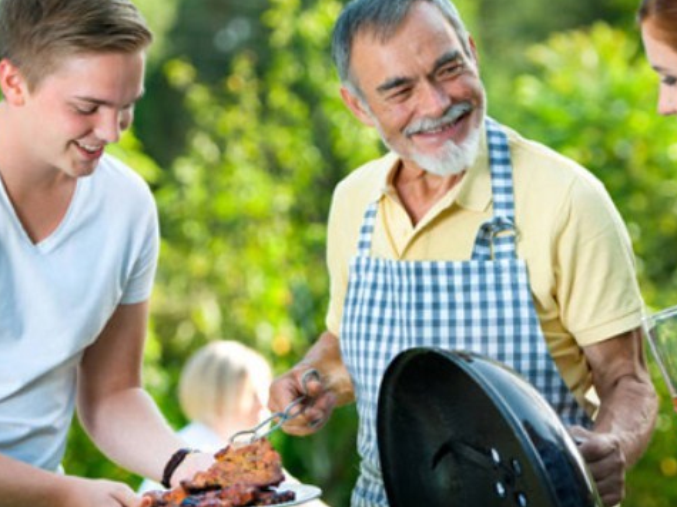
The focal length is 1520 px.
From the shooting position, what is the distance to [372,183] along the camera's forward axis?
10.8ft

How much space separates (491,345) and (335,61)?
0.76m

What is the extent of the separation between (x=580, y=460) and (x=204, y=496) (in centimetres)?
72

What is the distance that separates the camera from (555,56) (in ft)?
28.9

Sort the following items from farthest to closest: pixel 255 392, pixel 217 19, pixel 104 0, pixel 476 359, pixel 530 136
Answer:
pixel 217 19, pixel 530 136, pixel 255 392, pixel 104 0, pixel 476 359

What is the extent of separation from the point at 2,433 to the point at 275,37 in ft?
16.7

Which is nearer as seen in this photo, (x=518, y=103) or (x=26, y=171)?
(x=26, y=171)

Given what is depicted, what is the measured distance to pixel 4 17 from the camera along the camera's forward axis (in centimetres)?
288

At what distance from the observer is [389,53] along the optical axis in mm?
3042

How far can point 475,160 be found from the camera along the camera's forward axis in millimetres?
3039

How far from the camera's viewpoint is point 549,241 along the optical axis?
9.38 feet

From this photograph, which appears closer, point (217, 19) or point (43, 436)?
point (43, 436)

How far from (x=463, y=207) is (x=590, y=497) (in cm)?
110

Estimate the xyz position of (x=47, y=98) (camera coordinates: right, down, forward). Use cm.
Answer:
(-53, -28, 279)

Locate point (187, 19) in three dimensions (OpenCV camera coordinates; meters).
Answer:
(-1.52, -2.35, 15.34)

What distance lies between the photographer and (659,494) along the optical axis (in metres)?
7.08

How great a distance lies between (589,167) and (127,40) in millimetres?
4740

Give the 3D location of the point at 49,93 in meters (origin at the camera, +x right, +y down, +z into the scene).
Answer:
(-0.53, -0.29, 2.79)

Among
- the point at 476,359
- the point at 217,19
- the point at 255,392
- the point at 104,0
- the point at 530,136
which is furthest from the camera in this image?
the point at 217,19

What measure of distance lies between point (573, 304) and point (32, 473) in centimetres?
104

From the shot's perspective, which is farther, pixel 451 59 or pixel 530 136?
pixel 530 136

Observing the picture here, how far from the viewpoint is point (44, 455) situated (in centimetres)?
294

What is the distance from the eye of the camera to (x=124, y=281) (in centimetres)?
305
